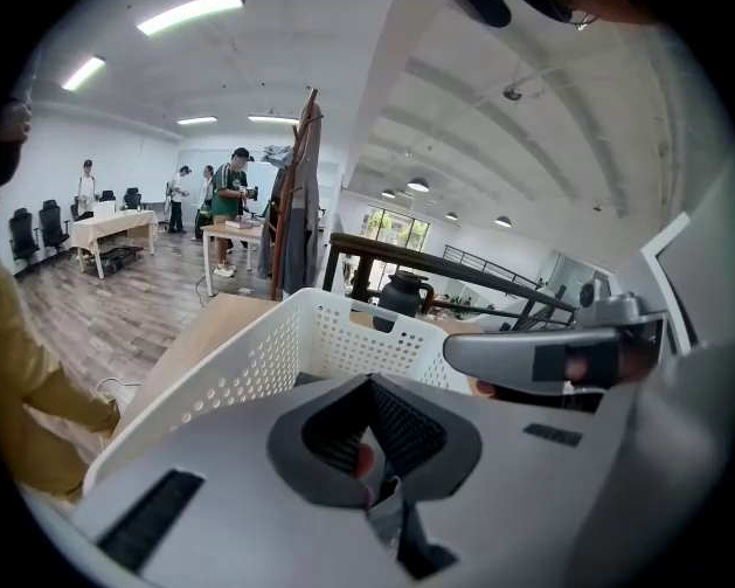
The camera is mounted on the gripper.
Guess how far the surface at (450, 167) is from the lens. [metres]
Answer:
The depth is 4.349 metres.
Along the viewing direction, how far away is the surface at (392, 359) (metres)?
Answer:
I'd estimate 0.313 metres.
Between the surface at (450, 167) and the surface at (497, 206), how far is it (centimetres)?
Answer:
Somewhere around 236.8 centimetres.
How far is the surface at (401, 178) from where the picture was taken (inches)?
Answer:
I'd say 214.9 inches.
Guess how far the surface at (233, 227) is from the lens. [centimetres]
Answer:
Its depth is about 144.8 centimetres.
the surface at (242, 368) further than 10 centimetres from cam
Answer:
Yes.
